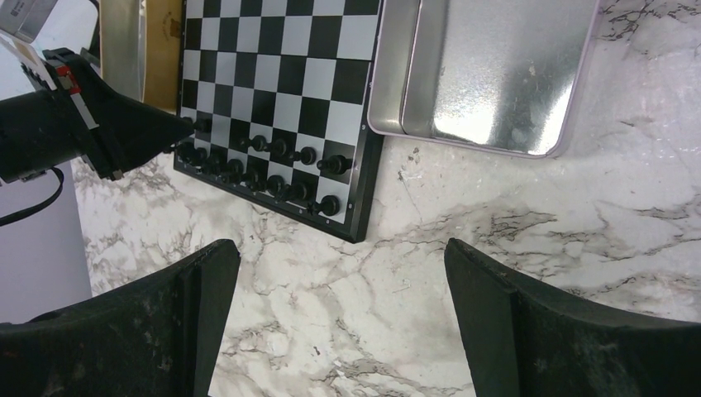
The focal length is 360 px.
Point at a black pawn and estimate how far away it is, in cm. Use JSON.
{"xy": [336, 165], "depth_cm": 28.8}
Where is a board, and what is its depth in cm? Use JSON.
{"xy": [278, 54], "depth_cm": 31.9}
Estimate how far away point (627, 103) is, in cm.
19.5
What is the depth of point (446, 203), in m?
0.261
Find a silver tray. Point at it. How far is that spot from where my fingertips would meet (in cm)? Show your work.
Where the fingertips would meet: at (339, 246), depth: about 14.9 cm
Silver tray: at (480, 61), depth: about 23.6 cm
Ahead = object depth - fingertip depth = 23.6 - 14.9 = 8.7 cm
Right of the fingertips: about 9.0 cm
Down from the fingertips: about -11.1 cm
Distance = sqrt(ahead^2 + right^2 + down^2) = sqrt(8.7^2 + 9.0^2 + (-11.1)^2) = 16.7 cm
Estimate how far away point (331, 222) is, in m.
0.305
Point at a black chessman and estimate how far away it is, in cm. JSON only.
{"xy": [327, 207], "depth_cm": 29.7}
